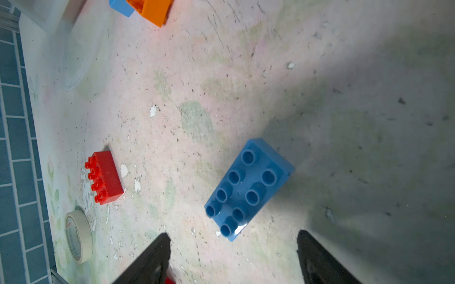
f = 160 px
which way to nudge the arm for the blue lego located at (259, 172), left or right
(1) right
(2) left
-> 1
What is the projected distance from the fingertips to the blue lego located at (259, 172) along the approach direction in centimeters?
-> 1.7 centimeters.
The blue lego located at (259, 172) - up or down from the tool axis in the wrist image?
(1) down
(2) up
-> 2
